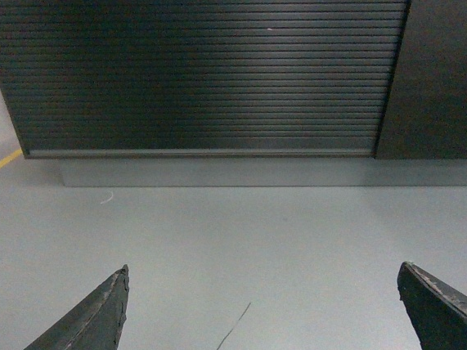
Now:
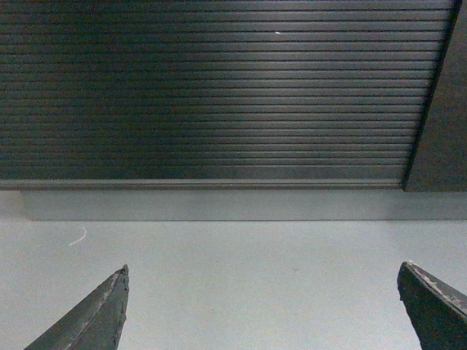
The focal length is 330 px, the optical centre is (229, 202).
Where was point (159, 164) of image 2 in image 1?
[174, 136]
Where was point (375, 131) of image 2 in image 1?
[349, 108]
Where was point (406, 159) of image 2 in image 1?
[375, 131]
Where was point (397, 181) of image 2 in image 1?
[369, 150]
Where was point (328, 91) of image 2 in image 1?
[310, 76]
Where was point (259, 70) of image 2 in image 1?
[255, 58]
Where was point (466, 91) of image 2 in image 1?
[419, 75]
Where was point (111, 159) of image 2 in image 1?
[134, 132]
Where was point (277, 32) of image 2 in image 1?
[268, 28]
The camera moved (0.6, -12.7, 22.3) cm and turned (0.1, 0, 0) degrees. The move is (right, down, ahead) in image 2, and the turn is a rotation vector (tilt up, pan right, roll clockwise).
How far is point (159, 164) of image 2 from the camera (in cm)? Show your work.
Match in image 1: (174, 136)
Lens distortion: small
Without the rotation = (174, 136) rotated by (-0.1, 0, 0) degrees = (174, 137)
Parallax in y = 137 - 164 = -27 px
Pixels from centre = 137 - 202 = -65 px
Depth = (focal length · move down - pixels from centre · move ahead) / parallax = (330 · (-12.7) - (-65) · 22.3) / (-27) = (-4191 - (-1449.5)) / (-27) = -2741.5 / (-27) = 101.5 cm
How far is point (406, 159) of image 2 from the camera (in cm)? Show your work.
Match in image 1: (375, 131)
Lens distortion: small
Without the rotation = (375, 131) rotated by (-0.1, 0, 0) degrees = (375, 132)
Parallax in x = 375 - 406 = -31 px
Pixels from centre = 375 - 229 = 146 px
Depth = (focal length · move right - pixels from centre · move ahead) / parallax = (330 · 0.6 - 146 · 22.3) / (-31) = (198 - 3255.8) / (-31) = -3057.8 / (-31) = 98.6 cm
